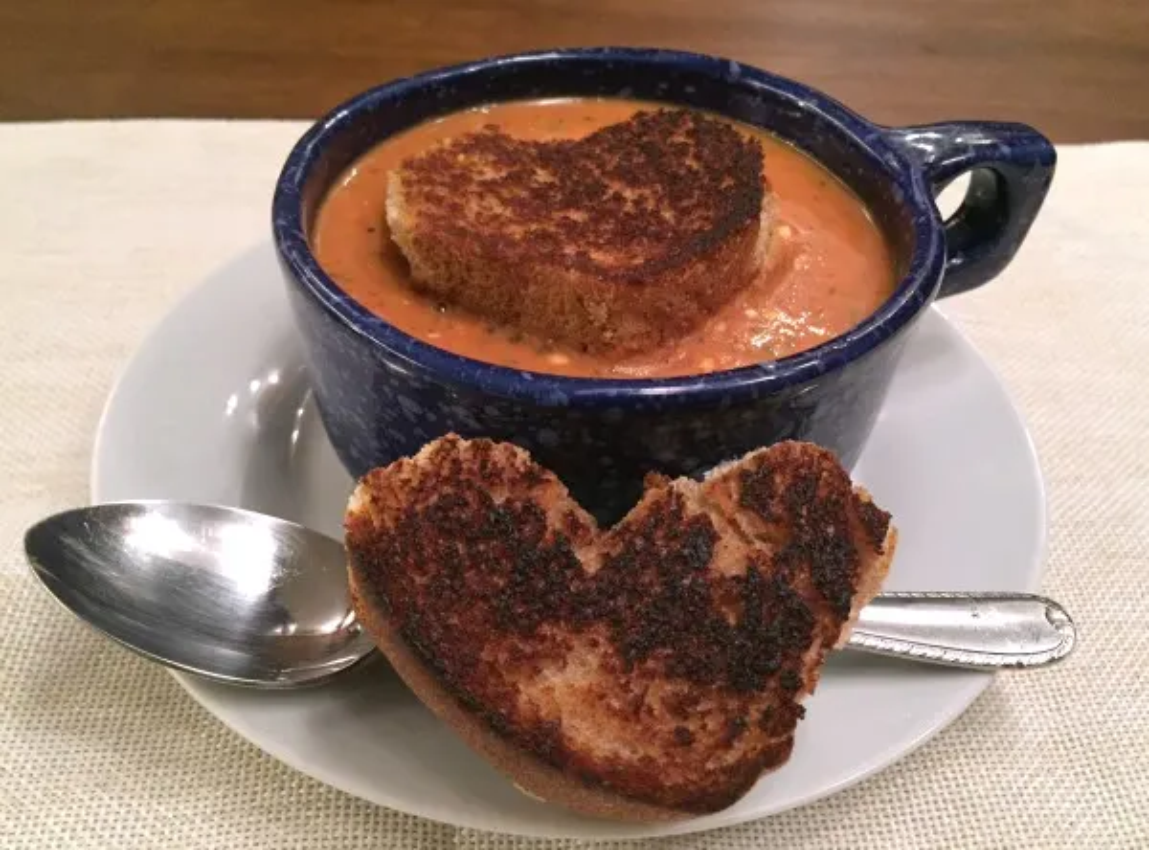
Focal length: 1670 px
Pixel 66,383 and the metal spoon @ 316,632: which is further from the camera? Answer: Pixel 66,383 is farther.
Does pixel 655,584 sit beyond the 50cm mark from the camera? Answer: No.
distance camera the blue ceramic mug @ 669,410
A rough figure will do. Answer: Approximately 27cm.
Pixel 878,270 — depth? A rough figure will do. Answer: Looks like 32cm.
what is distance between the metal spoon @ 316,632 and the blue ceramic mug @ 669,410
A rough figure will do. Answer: It comes to 7cm.
